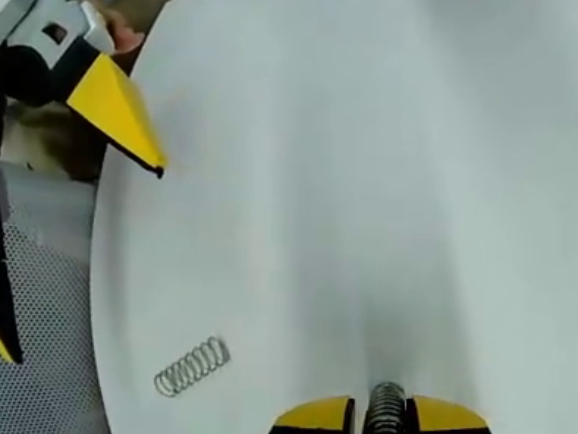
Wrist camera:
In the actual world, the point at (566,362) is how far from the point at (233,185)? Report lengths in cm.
21.2 cm or so.
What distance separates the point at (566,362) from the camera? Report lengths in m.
Estimated at 0.096 m.
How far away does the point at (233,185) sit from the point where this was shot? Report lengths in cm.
18.5 cm or so.
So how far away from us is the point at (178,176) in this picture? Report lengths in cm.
20.2 cm.
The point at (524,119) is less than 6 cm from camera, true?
no
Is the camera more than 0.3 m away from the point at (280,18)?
no
